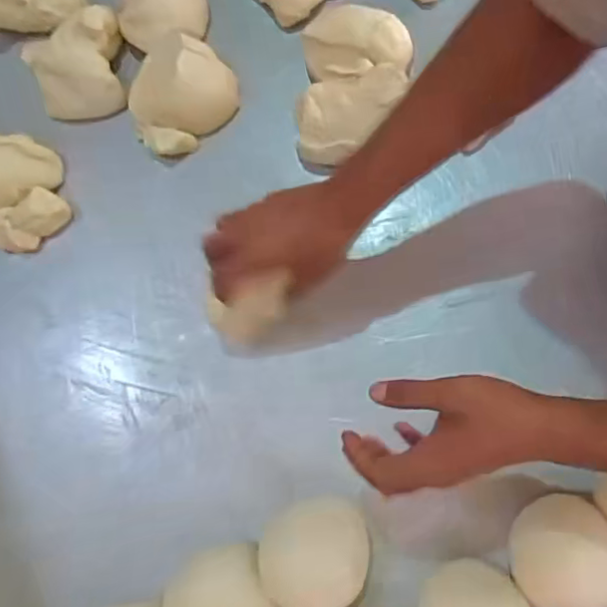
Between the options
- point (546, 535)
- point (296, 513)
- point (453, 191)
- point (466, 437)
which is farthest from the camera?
point (453, 191)

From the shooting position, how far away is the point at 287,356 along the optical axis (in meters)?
0.581

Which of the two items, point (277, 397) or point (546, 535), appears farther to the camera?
point (277, 397)

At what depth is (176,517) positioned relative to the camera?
558mm

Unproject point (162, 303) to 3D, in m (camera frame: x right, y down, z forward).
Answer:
(-0.137, -0.002, 0.625)

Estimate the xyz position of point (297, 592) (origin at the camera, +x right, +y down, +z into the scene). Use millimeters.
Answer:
(0, 232, 491)

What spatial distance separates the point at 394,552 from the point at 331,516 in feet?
0.211

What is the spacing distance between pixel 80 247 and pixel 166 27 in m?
0.255

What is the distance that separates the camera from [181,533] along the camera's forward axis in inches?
21.69

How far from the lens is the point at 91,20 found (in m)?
0.665

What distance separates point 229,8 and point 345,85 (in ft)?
0.647

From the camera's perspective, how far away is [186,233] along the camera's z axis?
25.26 inches

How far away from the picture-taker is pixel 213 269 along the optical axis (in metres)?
0.506

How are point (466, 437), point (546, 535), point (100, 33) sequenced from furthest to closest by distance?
point (100, 33) > point (546, 535) > point (466, 437)

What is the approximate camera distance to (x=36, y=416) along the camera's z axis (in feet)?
2.013

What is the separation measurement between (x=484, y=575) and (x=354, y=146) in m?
0.417

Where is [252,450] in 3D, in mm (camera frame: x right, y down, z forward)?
(-43, 136, 570)

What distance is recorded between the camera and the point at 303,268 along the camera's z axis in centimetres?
48.6

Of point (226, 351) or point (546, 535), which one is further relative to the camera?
point (226, 351)

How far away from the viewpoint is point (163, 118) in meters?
0.642

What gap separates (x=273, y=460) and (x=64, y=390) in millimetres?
220

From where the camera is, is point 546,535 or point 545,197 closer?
point 546,535

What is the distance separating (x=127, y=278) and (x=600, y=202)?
0.500 m
